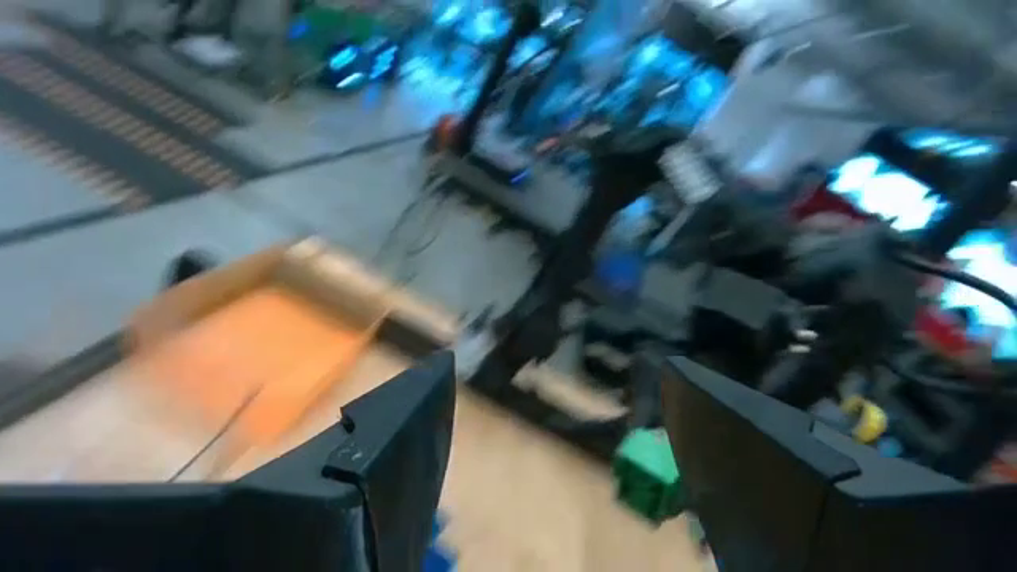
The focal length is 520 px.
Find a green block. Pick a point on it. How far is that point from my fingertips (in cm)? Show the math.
Where the fingertips would meet: at (560, 381), depth: about 11.0 cm
Green block: at (647, 475), depth: about 28.9 cm
Forward = object depth - fingertip depth = 28.9 - 11.0 = 17.9 cm
Right of the fingertips: about 6.5 cm
Down from the fingertips: about 8.5 cm
Straight-line distance = sqrt(forward^2 + right^2 + down^2) = sqrt(17.9^2 + 6.5^2 + 8.5^2) = 20.9 cm
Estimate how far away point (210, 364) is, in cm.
56.5
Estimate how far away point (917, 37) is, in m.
3.487
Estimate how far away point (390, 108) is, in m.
5.043
